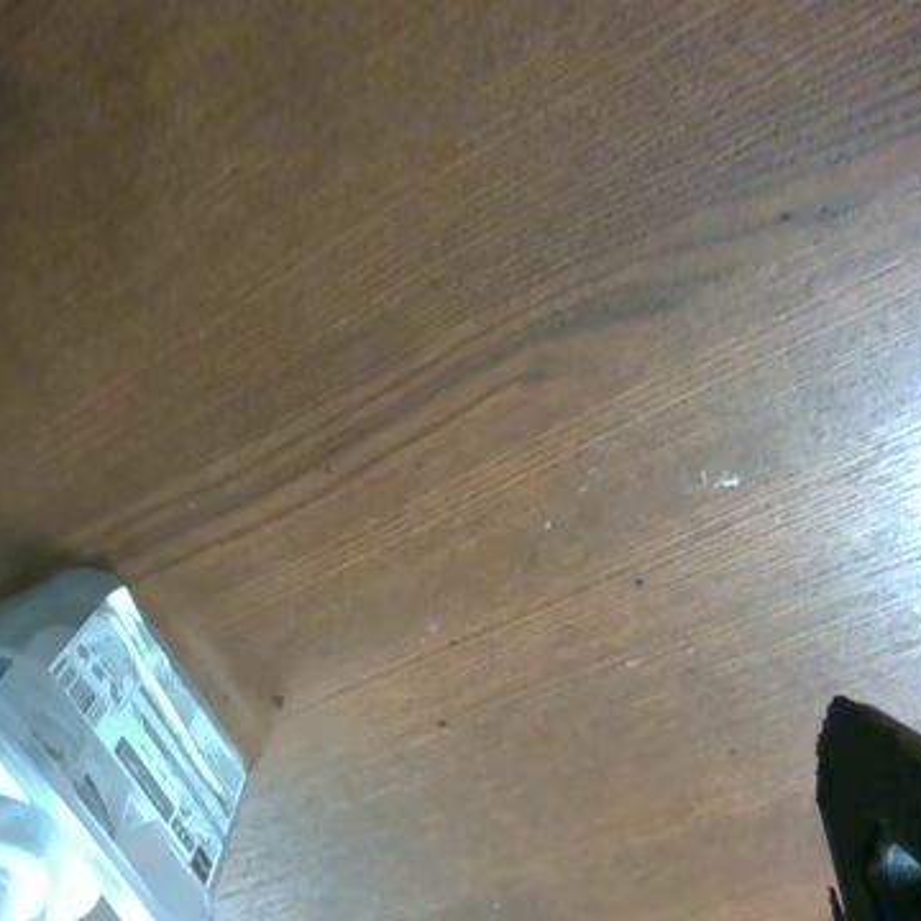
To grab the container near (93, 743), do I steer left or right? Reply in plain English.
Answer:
Left, that's it.
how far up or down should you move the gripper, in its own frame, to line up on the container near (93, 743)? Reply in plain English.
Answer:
Move the gripper 110 millimeters down.
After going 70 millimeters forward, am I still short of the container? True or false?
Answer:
True.
